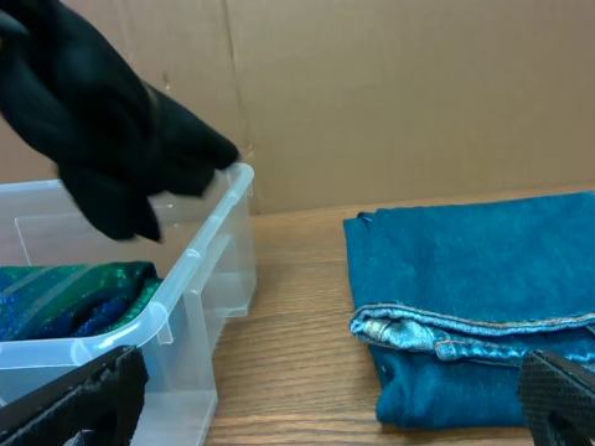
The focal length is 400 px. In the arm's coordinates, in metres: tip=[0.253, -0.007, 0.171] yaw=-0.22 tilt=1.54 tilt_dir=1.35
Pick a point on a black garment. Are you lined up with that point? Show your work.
Black garment: at (132, 149)
Going straight down, the gripper lands: below the picture
Offset right in the picture ≈ -0.136 m
Offset up in the picture ≈ 0.197 m
Picture right, in the arm's axes = (cos(yaw), sin(yaw)) = (cos(-0.22), sin(-0.22)) = (0.976, -0.218)
Picture up, in the arm's axes = (-sin(yaw), cos(yaw)) = (0.218, 0.976)
Move = offset right × picture right + offset up × picture up = -0.136 × (0.976, -0.218) + 0.197 × (0.218, 0.976) = (-0.090, 0.222) m
New position = tip + move = (0.253, -0.007) + (-0.090, 0.222) = (0.163, 0.215) m
Distance to move = √((-0.090)² + 0.222²) = 0.240 m
Lined up (within 0.02 m)? 0.240 ≥ 0.02, so no
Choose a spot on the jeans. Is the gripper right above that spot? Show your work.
Jeans: at (564, 274)
Going straight down, the gripper lands: below the picture
Offset right in the picture ≈ 0.182 m
Offset up in the picture ≈ 0.210 m
Picture right, in the arm's axes = (cos(yaw), sin(yaw)) = (cos(-0.22), sin(-0.22)) = (0.976, -0.218)
Picture up, in the arm's axes = (-sin(yaw), cos(yaw)) = (0.218, 0.976)
Move = offset right × picture right + offset up × picture up = 0.182 × (0.976, -0.218) + 0.210 × (0.218, 0.976) = (0.223, 0.165) m
New position = tip + move = (0.253, -0.007) + (0.223, 0.165) = (0.476, 0.158) m
Distance to move = √(0.223² + 0.165²) = 0.277 m
Lined up (within 0.02 m)? 0.277 ≥ 0.02, so no
